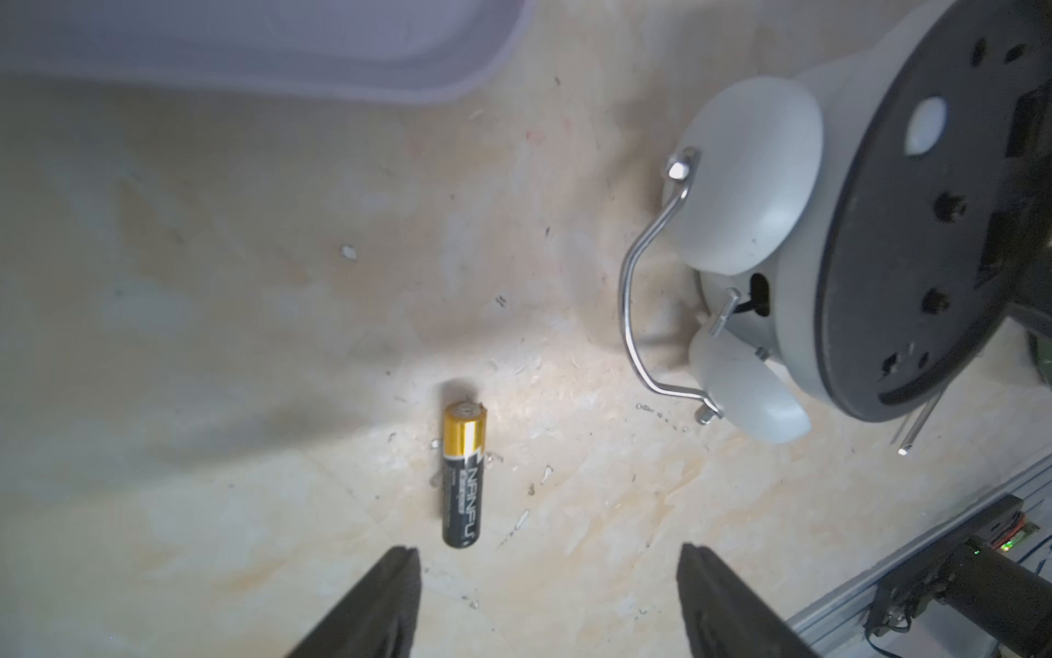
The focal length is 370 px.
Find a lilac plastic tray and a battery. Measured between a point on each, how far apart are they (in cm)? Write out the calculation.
Lilac plastic tray: at (392, 51), depth ≈ 8.5 cm
Battery: at (466, 414), depth ≈ 11.7 cm
Gap across the image ≈ 8.5 cm
Depth gap = 11.7 - 8.5 = 3.2 cm
Total distance = sqrt(gap across the image^2 + depth gap^2) = sqrt(8.5^2 + 3.2^2) = 9.1 cm
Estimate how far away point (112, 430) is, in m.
0.092
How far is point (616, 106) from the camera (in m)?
0.111
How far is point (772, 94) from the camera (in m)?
0.089
